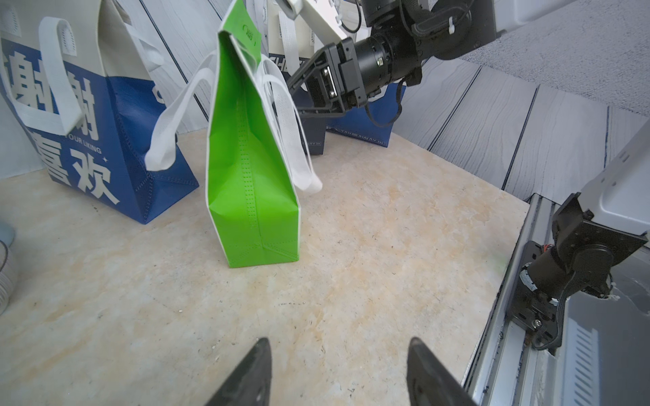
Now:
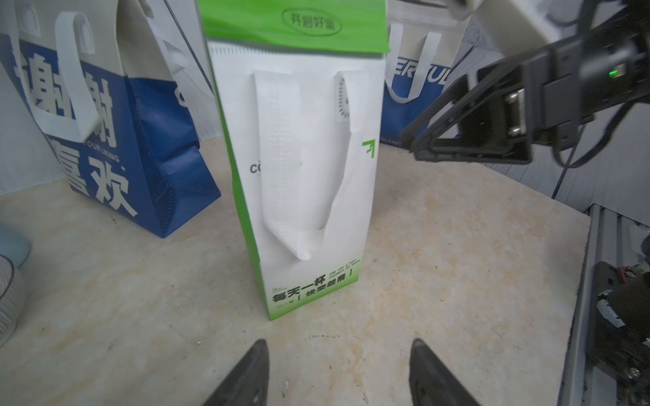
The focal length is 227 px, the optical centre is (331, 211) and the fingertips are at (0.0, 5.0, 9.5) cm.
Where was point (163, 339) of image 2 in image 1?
[148, 309]
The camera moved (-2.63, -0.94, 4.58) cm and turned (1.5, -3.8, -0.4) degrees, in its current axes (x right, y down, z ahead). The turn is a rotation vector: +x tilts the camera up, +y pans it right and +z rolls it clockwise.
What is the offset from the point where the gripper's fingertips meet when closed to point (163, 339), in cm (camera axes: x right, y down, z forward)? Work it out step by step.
Match in image 1: (148, 309)
Lens distortion: small
Corrected for the turn = (148, 309) rotated by (-1.5, 3.8, 0.4) degrees = (169, 310)
Parallax in y = 310 - 339 = -29 px
Pixels from centre = 310 - 211 = 99 px
Depth = (focal length * move down - pixels from centre * move ahead) / parallax = (227 * (-0.94) - 99 * 4.58) / (-29) = (-213.38 - 453.42) / (-29) = -666.8 / (-29) = 23.0 cm
Right of the camera ≈ -17.1 cm
Down from the camera ≈ 12.1 cm
From the fingertips = (right, down, depth) - fingertips = (-17.1, 12.1, 23.0) - (0.0, 5.0, 9.5) = (-17.1, 7.1, 13.5) cm
Between the fingers? no
